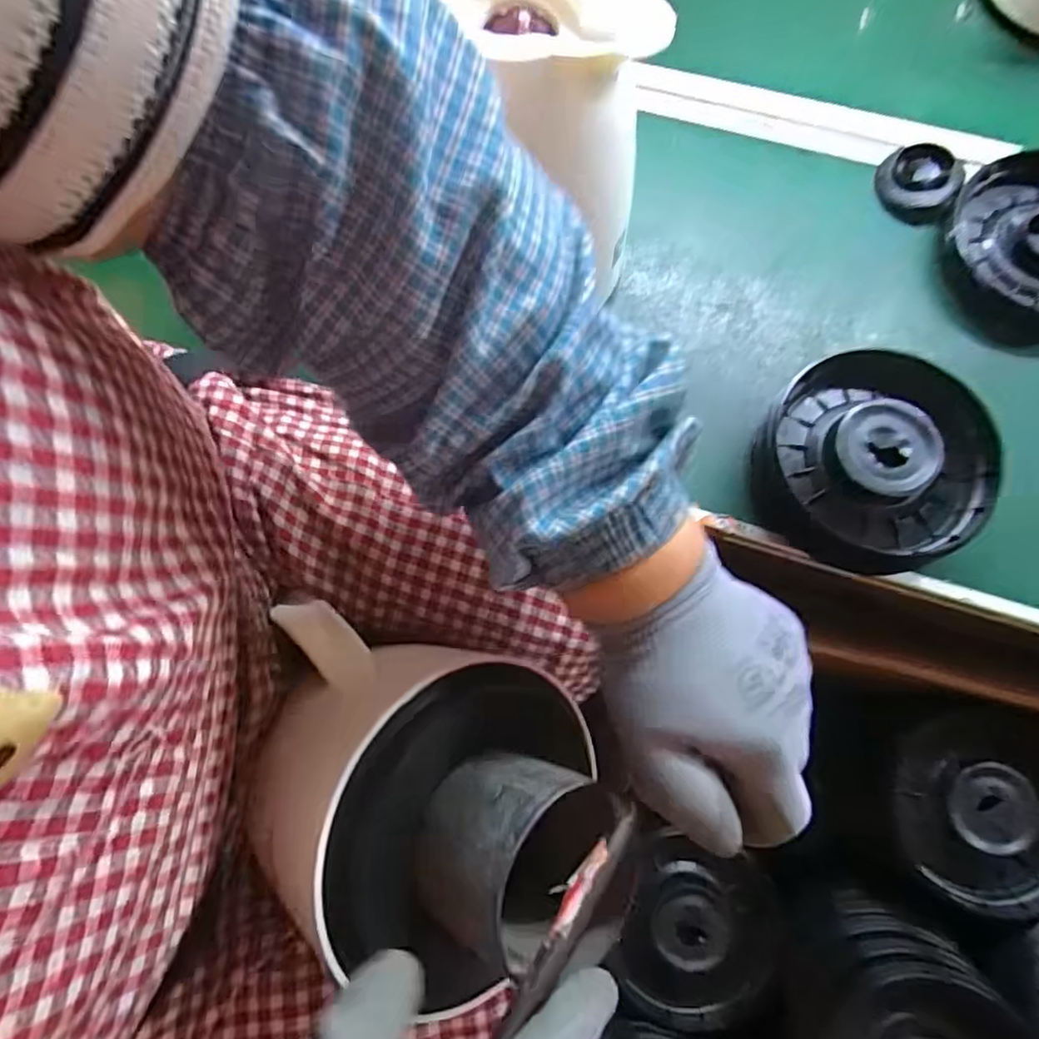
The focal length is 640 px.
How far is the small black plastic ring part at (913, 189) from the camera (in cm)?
49.4
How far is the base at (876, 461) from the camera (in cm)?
42.1
